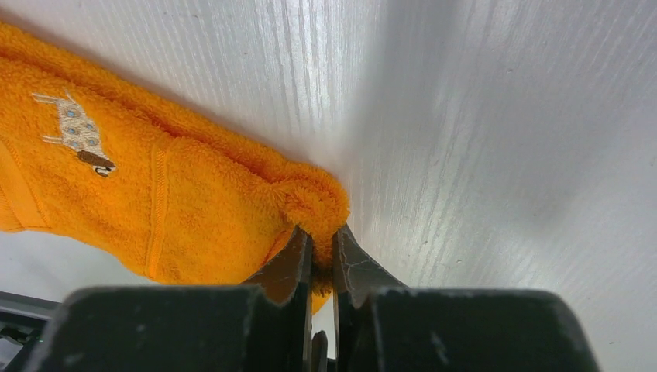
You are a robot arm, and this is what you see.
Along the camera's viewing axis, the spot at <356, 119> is 12.7 cm out.
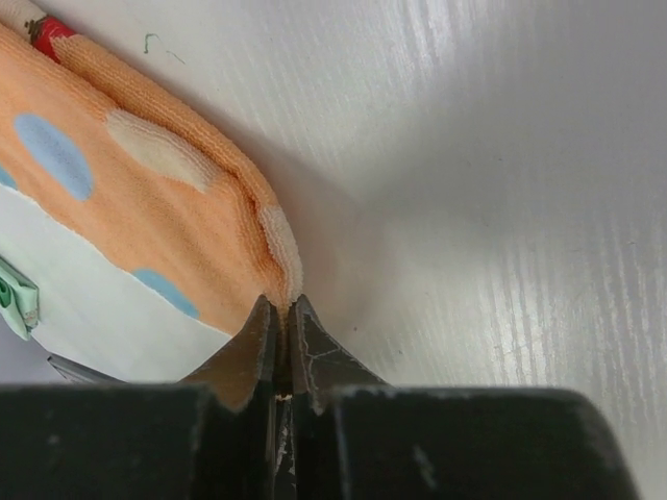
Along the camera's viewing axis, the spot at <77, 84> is 14.9 cm out.
